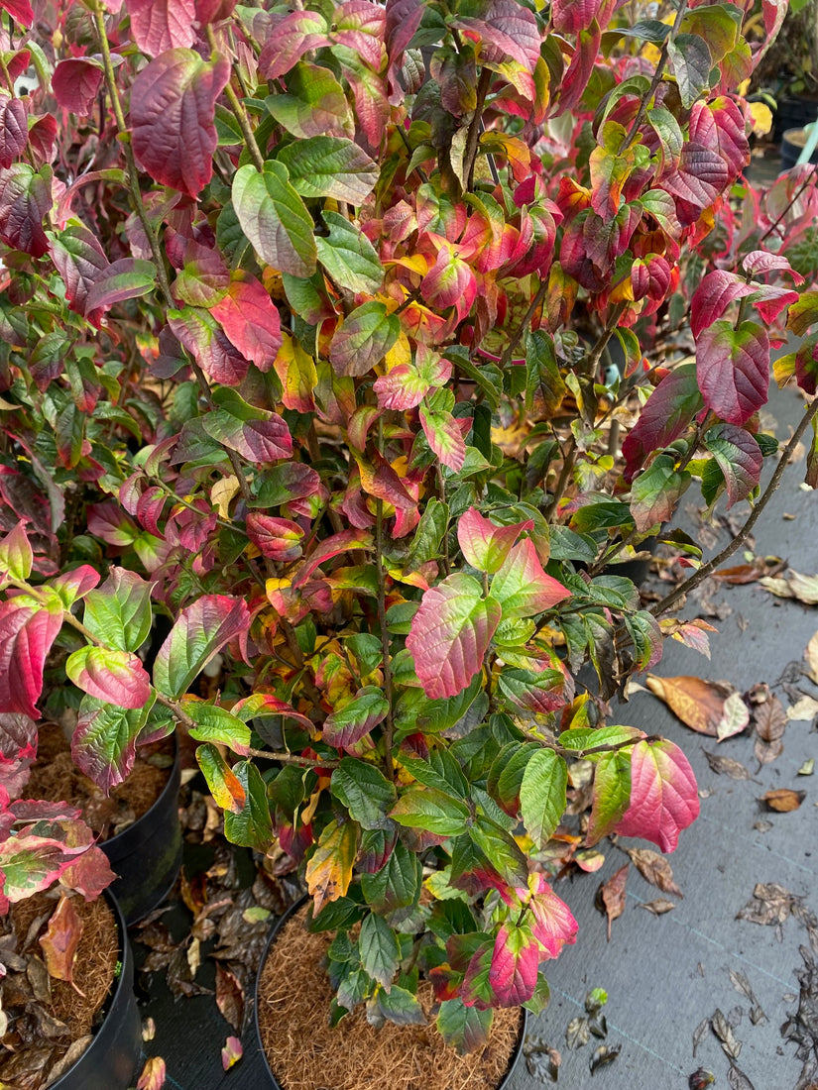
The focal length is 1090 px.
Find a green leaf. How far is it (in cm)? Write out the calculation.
Location: (275, 218)
Edges: (247, 163), (305, 278)
Size in pixels = √((305 - 247)² + (278 - 163)²) = 129 px
Physical size ≈ 8.2 cm
Distance = focal length · physical size / size in pixels = 1090 · 8.2 / 129 = 69.3 cm
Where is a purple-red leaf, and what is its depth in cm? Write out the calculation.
Location: (176, 118)
Edges: (173, 187), (182, 50)
Size in pixels = √((182 - 173)² + (187 - 50)²) = 137 px
Physical size ≈ 8.3 cm
Distance = focal length · physical size / size in pixels = 1090 · 8.3 / 137 = 66.0 cm
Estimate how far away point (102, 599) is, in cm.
74.4
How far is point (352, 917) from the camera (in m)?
1.011
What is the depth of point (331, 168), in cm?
71.3
